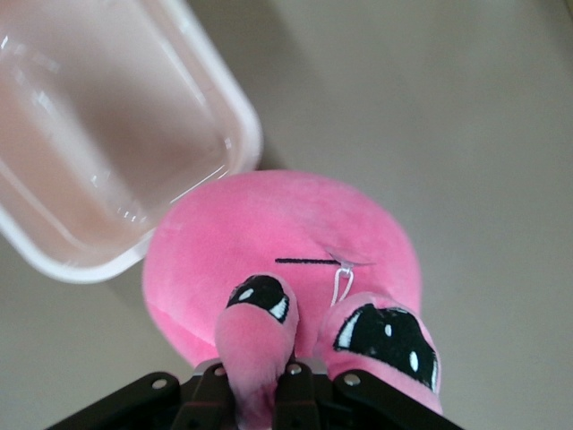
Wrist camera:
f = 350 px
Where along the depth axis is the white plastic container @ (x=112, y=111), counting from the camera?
0.42 m
